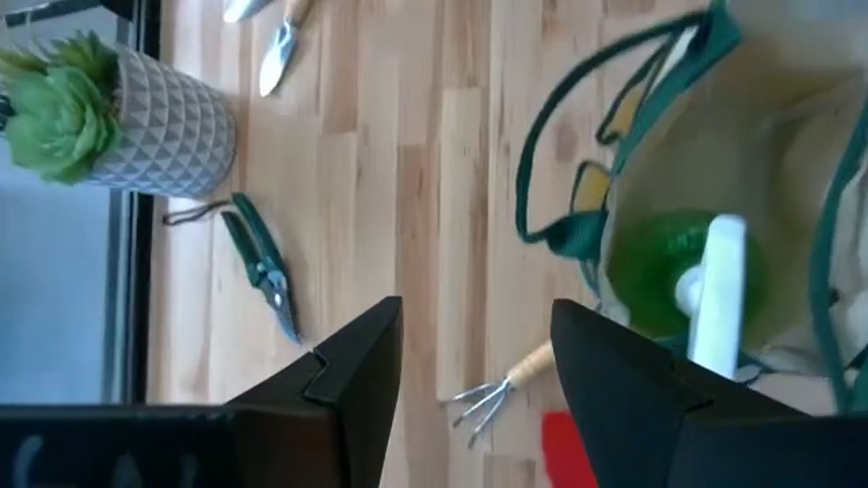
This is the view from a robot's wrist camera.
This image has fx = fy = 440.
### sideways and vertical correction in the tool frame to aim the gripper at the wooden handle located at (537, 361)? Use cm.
7.1 centimetres right / 15.4 centimetres down.

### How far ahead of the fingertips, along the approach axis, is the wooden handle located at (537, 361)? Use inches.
~8.3 inches.

